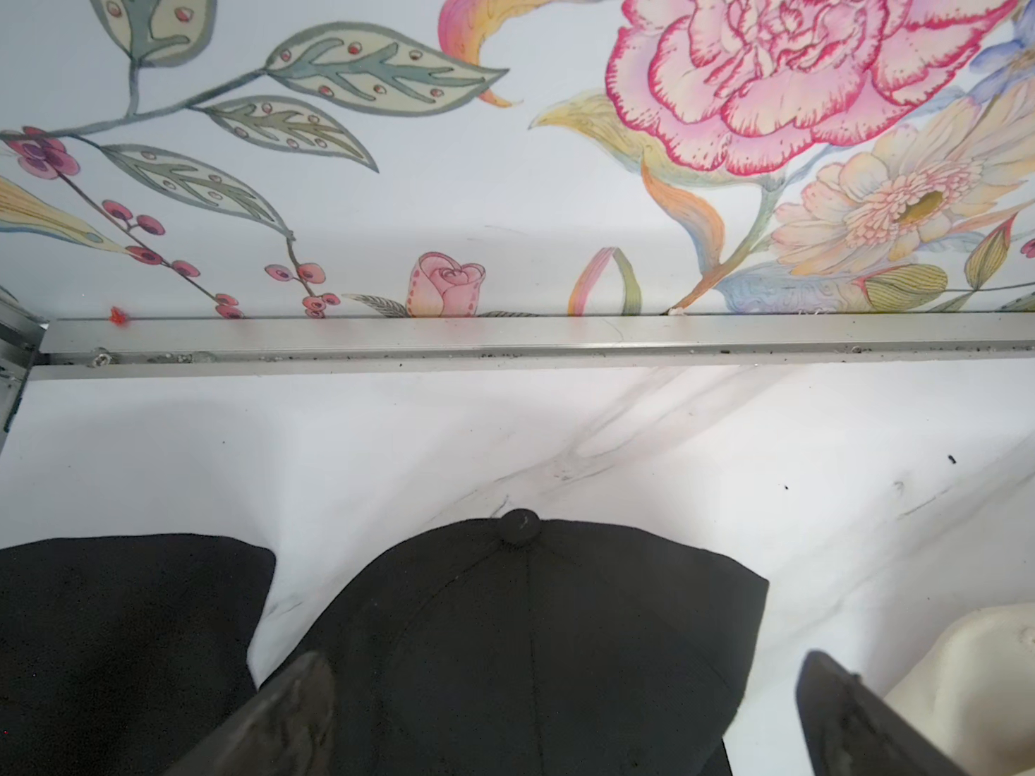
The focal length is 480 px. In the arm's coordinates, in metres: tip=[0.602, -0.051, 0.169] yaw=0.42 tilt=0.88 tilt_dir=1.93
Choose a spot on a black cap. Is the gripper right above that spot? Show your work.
Black cap: pixel (538, 654)
Spot straight below the gripper: (555, 662)
Offset right in the picture ≈ -0.006 m
Offset up in the picture ≈ 0.002 m
Picture right, in the arm's axes = (cos(yaw), sin(yaw)) = (cos(0.42), sin(0.42)) = (0.913, 0.408)
Picture up, in the arm's axes = (-sin(yaw), cos(yaw)) = (-0.408, 0.913)
Move = offset right · picture right + offset up · picture up = -0.006 · (0.913, 0.408) + 0.002 · (-0.408, 0.913) = (-0.006, -0.001) m
Goal = tip + move = (0.602, -0.051) + (-0.006, -0.001) = (0.596, -0.052) m
Length of the move = √((-0.006)² + (-0.001)²) = 0.006 m
Lined up (within 0.02 m)? 0.006 < 0.02, so yes
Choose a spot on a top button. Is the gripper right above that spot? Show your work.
Top button: pixel (519, 524)
Spot straight below the gripper: (555, 662)
Offset right in the picture ≈ -0.014 m
Offset up in the picture ≈ 0.042 m
Picture right, in the arm's axes = (cos(yaw), sin(yaw)) = (cos(0.42), sin(0.42)) = (0.913, 0.408)
Picture up, in the arm's axes = (-sin(yaw), cos(yaw)) = (-0.408, 0.913)
Move = offset right · picture right + offset up · picture up = -0.014 · (0.913, 0.408) + 0.042 · (-0.408, 0.913) = (-0.030, 0.033) m
Goal = tip + move = (0.602, -0.051) + (-0.030, 0.033) = (0.572, -0.018) m
Length of the move = √((-0.030)² + 0.033²) = 0.045 m
Lined up (within 0.02 m)? 0.045 ≥ 0.02, so no
